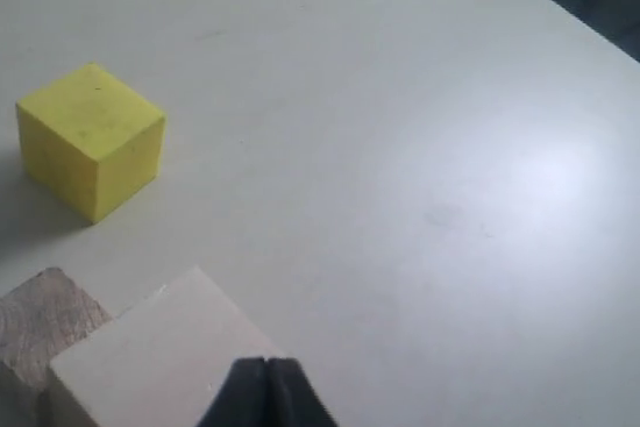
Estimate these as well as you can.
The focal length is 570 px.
[request] Who is nearer to the camera, the bright yellow cube located at (91, 137) or the large pale wood cube located at (154, 370)? Return JSON.
[reply] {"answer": "large pale wood cube"}
[request] Before I do anything, I need to know how wide the bright yellow cube located at (91, 137) is. I need it in cm. Return JSON.
[reply] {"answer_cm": 8.7}
[request] I want to know how far the brownish grained cube located at (33, 327) is from the camera. I need it in cm. Return JSON.
[reply] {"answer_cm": 25.9}
